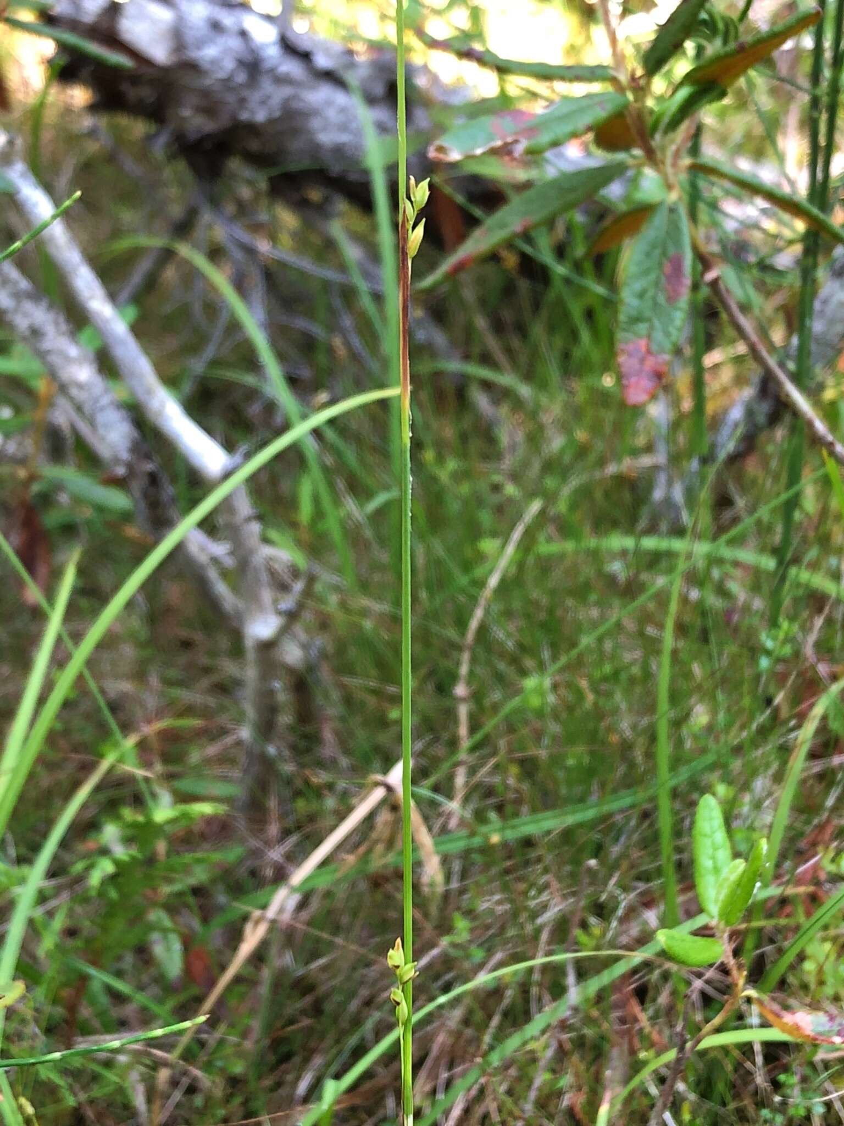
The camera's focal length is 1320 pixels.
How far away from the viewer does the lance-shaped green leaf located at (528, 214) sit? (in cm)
Roughly 22.4 cm.
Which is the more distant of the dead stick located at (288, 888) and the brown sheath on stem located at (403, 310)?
The dead stick.
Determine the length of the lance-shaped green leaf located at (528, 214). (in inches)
Roughly 1.6 in.
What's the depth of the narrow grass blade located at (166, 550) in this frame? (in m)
Roughly 0.205 m.
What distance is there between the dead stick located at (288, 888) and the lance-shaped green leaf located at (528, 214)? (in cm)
Roughly 12.2 cm.
